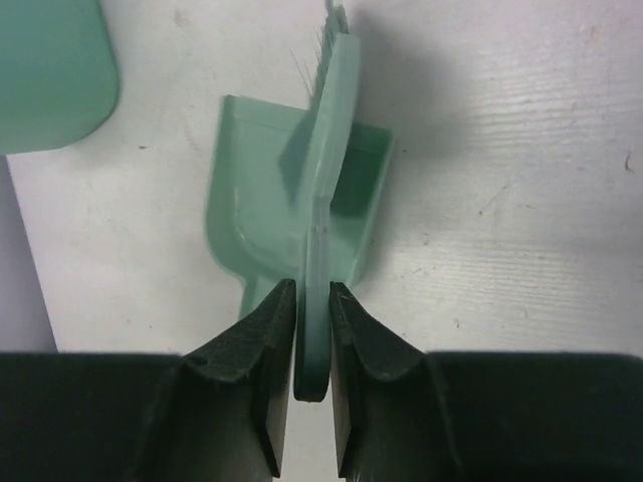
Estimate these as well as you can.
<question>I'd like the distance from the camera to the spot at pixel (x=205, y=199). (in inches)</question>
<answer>13.6 inches</answer>
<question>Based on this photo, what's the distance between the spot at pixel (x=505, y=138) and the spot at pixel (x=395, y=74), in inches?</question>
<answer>2.7 inches</answer>
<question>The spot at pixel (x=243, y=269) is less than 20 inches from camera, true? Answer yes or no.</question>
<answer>yes</answer>
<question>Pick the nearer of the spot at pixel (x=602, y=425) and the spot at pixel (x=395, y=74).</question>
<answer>the spot at pixel (x=602, y=425)</answer>
